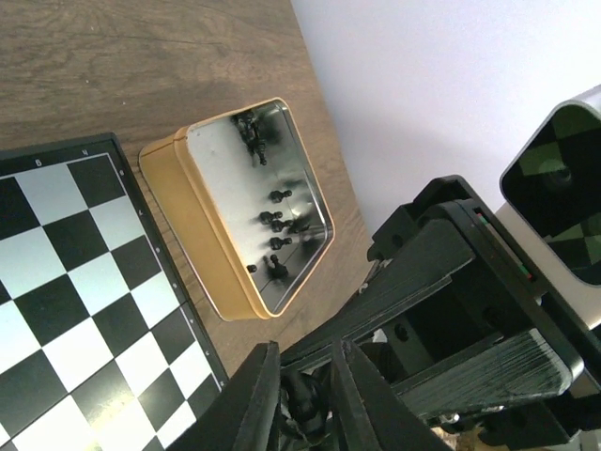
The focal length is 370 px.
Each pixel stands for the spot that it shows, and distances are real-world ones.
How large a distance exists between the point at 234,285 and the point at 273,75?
0.334 metres

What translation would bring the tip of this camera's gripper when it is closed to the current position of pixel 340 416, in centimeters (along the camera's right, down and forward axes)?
(0.5, -0.5, -3.8)

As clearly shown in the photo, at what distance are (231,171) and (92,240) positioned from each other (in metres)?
0.182

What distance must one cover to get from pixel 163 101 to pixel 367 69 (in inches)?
17.11

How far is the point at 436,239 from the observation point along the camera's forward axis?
0.425ft

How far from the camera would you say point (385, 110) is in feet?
2.209

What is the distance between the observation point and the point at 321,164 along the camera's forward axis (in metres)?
0.600

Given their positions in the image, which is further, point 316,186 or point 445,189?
point 316,186

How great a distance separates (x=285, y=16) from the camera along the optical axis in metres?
0.586

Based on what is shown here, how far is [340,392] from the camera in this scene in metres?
0.067

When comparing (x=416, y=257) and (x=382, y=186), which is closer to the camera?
(x=416, y=257)

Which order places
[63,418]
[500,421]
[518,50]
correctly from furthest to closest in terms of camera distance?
[518,50]
[63,418]
[500,421]

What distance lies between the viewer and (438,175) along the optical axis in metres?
0.682

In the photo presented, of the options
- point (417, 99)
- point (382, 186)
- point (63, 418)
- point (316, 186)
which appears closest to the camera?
point (63, 418)

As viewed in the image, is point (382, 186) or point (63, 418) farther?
point (382, 186)

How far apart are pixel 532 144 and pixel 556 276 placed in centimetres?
6.4

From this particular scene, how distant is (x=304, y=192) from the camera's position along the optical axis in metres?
0.465

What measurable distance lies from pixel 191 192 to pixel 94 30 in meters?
0.152

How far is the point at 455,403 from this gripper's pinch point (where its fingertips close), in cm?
5.0

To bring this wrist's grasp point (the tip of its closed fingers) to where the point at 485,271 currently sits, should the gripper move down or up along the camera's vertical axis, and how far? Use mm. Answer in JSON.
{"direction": "up", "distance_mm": 20}

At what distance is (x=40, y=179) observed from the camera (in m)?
0.223

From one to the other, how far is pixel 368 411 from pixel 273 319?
373 millimetres

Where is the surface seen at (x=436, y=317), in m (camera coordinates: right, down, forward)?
(0.050, 0.033, 0.138)

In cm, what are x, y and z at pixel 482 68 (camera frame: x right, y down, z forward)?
(28.9, -26.0, 59.1)

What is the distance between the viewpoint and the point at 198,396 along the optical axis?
0.967ft

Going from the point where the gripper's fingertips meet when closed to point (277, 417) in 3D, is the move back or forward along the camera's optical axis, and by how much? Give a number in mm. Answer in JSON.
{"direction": "back", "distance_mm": 37}

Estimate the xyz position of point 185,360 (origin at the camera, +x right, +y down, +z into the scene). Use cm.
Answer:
(-9.4, 10.4, 29.1)
